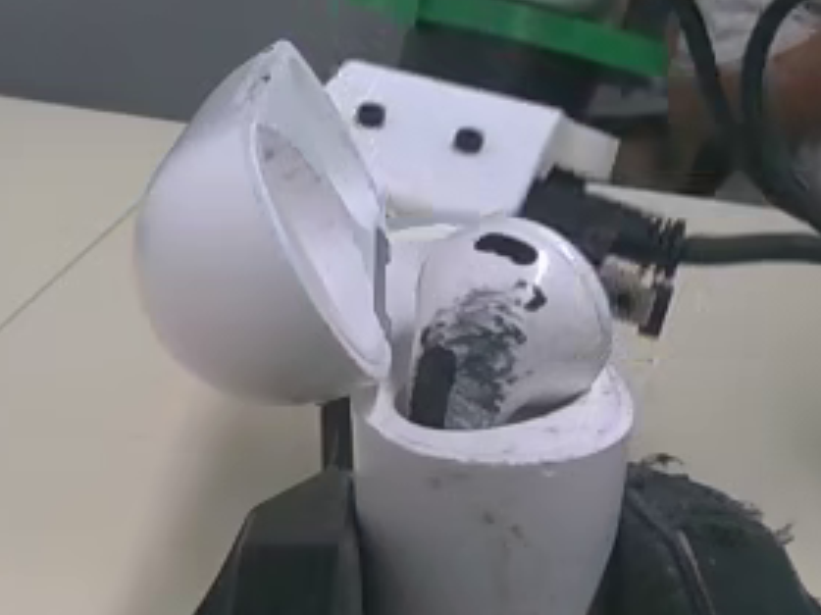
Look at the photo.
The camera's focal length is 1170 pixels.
If the earbud located at 513,339 were packed so it is in the same image column as the lid, would that mean pushing it right?
Options: no | yes
=> no
Moving sideways, through which edge could the lid leave the frame after the shorter trip: left or right?
Options: left | right
=> left
